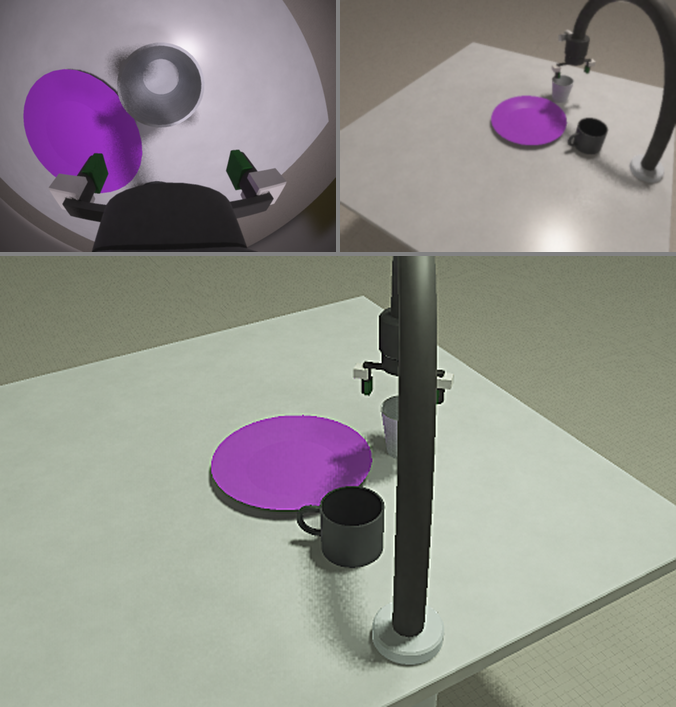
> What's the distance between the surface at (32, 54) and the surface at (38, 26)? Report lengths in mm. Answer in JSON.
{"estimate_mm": 52}
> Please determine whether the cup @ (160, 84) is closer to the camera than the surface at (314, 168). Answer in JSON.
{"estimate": true}
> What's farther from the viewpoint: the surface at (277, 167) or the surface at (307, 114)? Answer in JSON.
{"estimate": "surface at (277, 167)"}
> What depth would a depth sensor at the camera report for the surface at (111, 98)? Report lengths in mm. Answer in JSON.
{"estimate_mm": 206}
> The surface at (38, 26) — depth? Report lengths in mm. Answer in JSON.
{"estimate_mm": 154}
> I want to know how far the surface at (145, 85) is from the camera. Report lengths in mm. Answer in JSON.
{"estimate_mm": 214}
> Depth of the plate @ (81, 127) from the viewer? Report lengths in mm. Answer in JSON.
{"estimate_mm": 239}
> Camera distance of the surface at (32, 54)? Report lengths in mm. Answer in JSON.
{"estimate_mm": 174}
